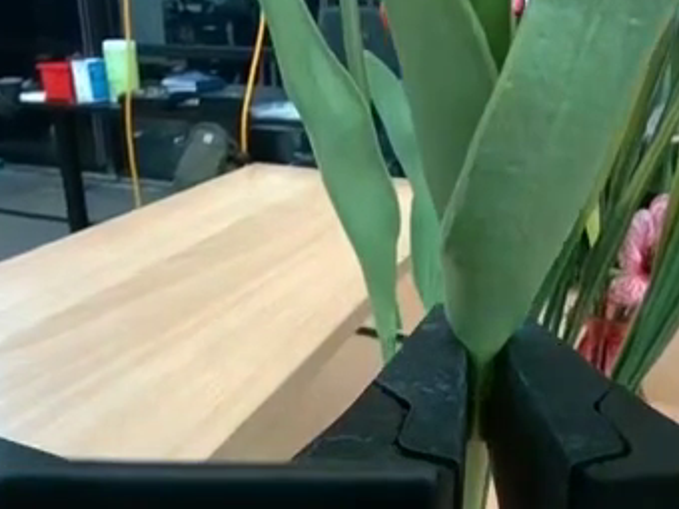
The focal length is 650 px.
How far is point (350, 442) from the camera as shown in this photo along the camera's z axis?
0.063 m

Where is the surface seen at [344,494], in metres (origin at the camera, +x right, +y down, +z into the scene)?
(0.000, 0.013, 0.036)

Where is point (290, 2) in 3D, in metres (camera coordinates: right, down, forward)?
(-0.011, -0.058, 0.148)

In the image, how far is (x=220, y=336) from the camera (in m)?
0.278

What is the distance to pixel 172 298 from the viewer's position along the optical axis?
0.312 m

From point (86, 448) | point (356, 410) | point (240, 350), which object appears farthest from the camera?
point (240, 350)

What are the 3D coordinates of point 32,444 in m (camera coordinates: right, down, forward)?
(-0.095, 0.059, 0.213)

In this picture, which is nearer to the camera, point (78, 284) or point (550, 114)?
point (550, 114)

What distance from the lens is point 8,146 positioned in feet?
14.110

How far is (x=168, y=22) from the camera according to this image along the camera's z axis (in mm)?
3820

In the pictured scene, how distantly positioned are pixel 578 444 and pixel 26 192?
4431 mm

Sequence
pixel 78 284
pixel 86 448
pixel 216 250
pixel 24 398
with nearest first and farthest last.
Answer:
pixel 86 448, pixel 24 398, pixel 78 284, pixel 216 250

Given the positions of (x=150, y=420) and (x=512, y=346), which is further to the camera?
(x=150, y=420)

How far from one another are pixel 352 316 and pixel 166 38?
3918 millimetres

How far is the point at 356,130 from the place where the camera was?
6.16 inches

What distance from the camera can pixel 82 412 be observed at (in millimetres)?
229

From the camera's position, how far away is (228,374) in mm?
251

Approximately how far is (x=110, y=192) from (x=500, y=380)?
157.50 inches

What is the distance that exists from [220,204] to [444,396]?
1.306 feet

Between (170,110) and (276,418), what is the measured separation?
7.382ft

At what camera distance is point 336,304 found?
0.307m

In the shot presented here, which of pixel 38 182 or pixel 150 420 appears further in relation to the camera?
pixel 38 182

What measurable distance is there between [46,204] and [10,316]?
3865 mm
